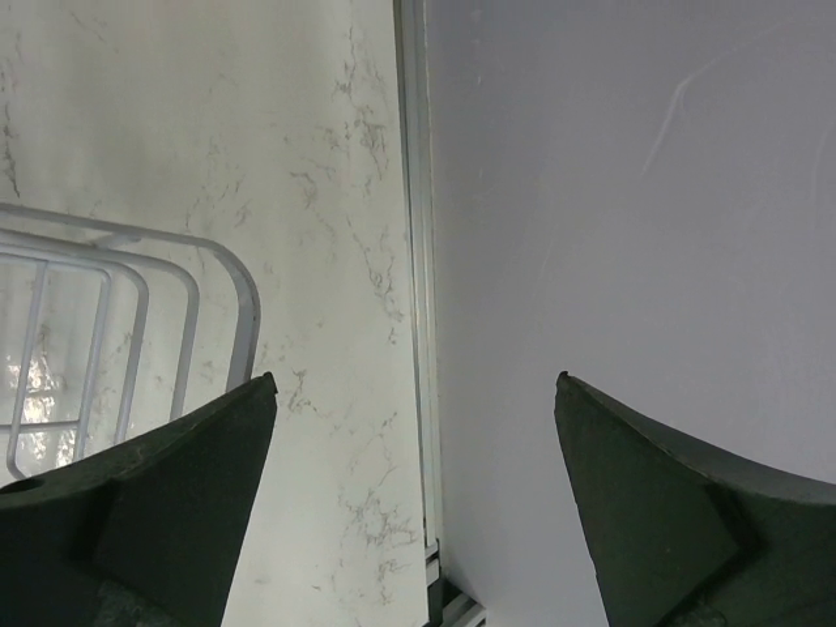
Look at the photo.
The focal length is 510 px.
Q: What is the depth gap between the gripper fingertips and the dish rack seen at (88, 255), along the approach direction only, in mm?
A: 75
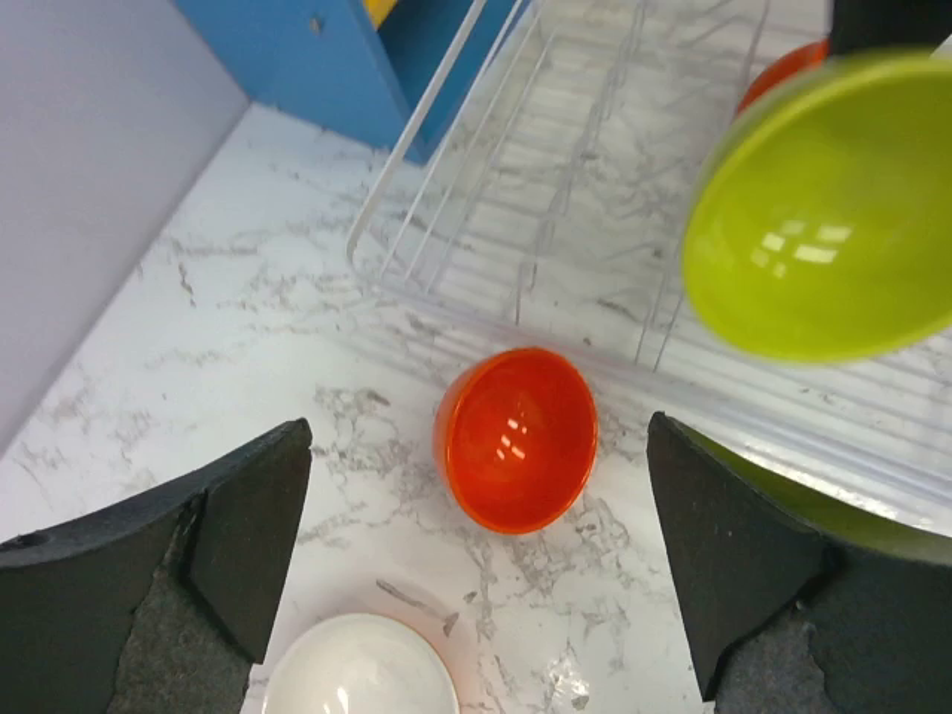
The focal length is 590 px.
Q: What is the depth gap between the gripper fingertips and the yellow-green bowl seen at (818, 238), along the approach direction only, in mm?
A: 95
